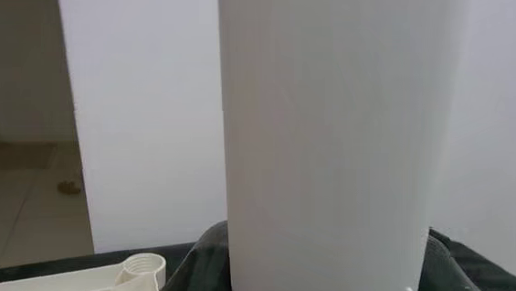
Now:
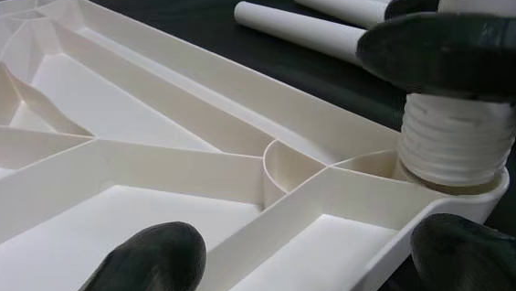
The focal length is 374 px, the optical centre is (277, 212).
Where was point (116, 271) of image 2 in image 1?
on the gripper
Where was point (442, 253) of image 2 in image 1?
on the gripper
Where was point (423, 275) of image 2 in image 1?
on the gripper
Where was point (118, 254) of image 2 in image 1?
on the gripper
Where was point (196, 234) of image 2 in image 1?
on the gripper
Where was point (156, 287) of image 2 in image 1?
on the gripper
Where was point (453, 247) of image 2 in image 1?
on the gripper
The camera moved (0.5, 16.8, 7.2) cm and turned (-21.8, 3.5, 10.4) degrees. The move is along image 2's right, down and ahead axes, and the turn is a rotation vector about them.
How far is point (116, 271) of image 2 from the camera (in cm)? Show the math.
In image 1: it moves with the camera, so can't triangulate
Estimated depth: about 6.8 cm
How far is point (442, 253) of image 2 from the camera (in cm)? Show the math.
In image 1: it moves with the camera, so can't triangulate
Estimated depth: about 8.7 cm
